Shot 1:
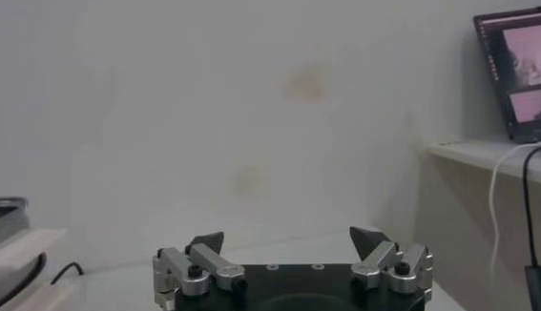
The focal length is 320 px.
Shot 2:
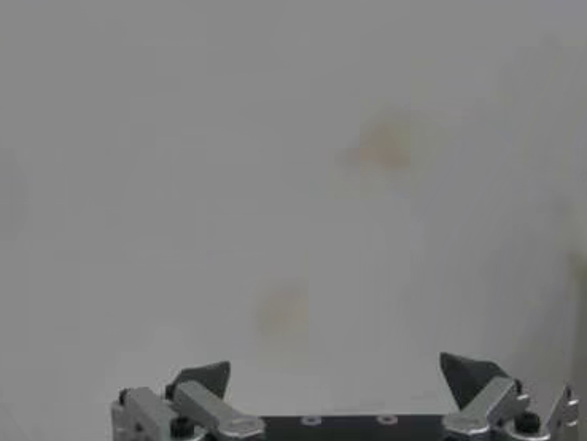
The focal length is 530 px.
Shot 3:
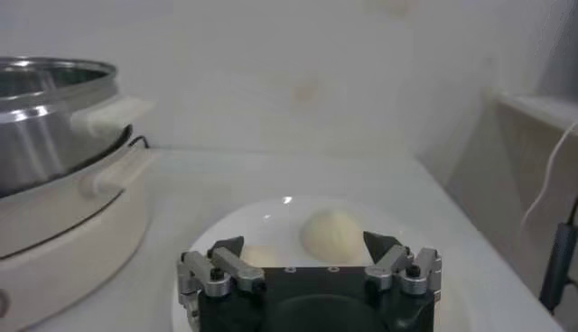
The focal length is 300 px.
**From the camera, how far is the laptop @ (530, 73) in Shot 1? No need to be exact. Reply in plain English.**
Measured from the camera, the laptop @ (530, 73) in Shot 1 is 60 centimeters away.

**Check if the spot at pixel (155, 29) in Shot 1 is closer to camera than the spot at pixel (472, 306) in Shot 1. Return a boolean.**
true

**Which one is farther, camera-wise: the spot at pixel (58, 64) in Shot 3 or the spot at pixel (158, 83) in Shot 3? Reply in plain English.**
Out of the spot at pixel (58, 64) in Shot 3 and the spot at pixel (158, 83) in Shot 3, the one further from the camera is the spot at pixel (158, 83) in Shot 3.

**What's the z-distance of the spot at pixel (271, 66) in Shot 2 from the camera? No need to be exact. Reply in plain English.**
Along the camera's viewing axis, the spot at pixel (271, 66) in Shot 2 is 61 centimeters out.

